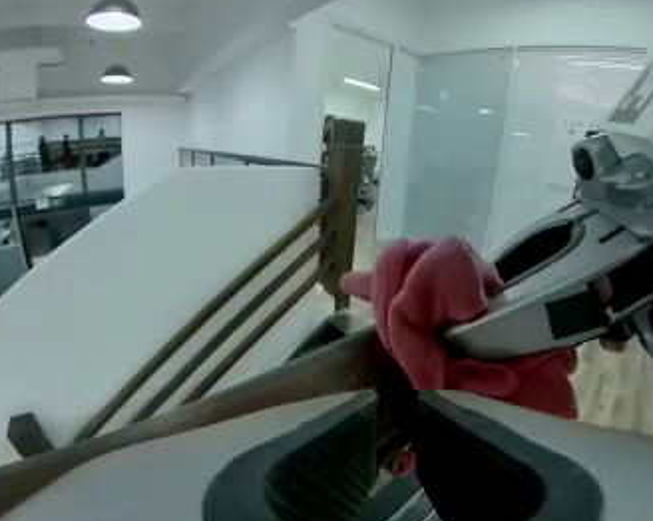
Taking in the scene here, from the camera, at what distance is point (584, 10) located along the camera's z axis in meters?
1.616

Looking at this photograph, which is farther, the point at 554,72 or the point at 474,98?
the point at 474,98

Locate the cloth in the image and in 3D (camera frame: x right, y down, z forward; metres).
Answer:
(433, 303), at (0.051, 0.021, 0.139)

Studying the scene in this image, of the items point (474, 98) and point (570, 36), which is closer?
point (570, 36)

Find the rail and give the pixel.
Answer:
(152, 434)

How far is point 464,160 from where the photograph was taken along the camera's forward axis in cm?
311.1

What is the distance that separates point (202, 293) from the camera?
1.696 meters

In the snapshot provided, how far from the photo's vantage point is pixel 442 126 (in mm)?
3243

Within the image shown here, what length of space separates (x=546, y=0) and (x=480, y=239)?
2.745m

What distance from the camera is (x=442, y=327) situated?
0.452 ft

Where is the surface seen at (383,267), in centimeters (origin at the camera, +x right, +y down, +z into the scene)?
(3.1, 0.4, 16.6)

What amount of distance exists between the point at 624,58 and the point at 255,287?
3.616 m

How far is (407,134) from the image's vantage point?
358.4cm

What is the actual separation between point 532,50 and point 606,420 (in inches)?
131.54

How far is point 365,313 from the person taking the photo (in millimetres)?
2247

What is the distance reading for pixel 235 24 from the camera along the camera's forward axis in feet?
8.719

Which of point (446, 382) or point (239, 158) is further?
point (239, 158)

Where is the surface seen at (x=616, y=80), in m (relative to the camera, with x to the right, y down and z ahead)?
(2.523, -1.658, 1.644)

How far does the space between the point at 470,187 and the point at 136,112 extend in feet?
23.193
